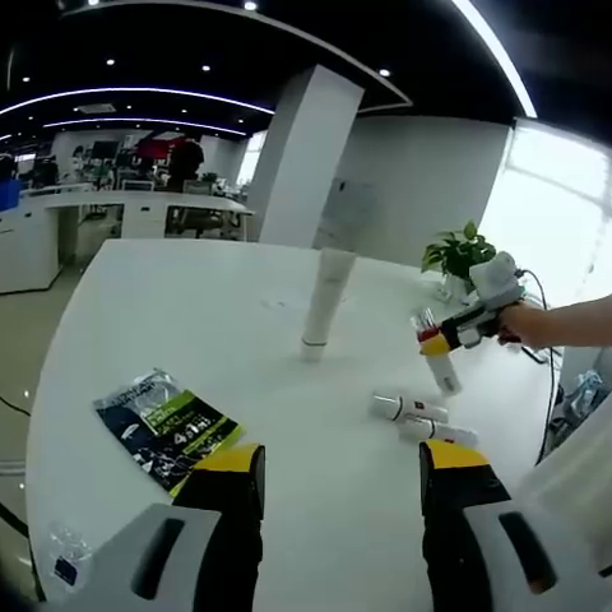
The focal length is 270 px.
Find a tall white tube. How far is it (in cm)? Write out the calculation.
Pixel: (325, 298)
Edges: (318, 345), (339, 250)
Span in pixels = √((339 - 318)² + (345 - 250)²) = 97 px
Real span ≈ 15.2 cm
Distance from the camera = focal length · real span / span in pixels = 270 · 15.2 / 97 = 42.3 cm
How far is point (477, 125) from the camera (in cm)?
204.6
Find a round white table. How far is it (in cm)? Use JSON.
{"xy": [174, 327], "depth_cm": 39.8}
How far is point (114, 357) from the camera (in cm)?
28.2
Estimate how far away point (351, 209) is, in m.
3.344
